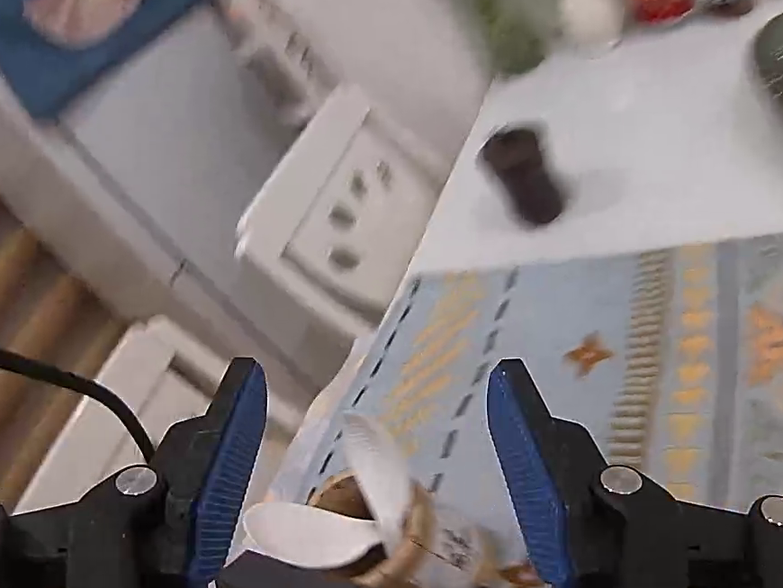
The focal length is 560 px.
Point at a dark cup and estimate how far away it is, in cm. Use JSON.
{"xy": [521, 171], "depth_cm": 54.8}
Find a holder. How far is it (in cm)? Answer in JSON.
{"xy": [418, 547], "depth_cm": 26.9}
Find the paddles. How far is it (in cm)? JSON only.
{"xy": [378, 461], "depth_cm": 28.9}
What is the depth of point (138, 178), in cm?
99.9
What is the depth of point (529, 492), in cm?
8.6
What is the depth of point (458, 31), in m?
0.875
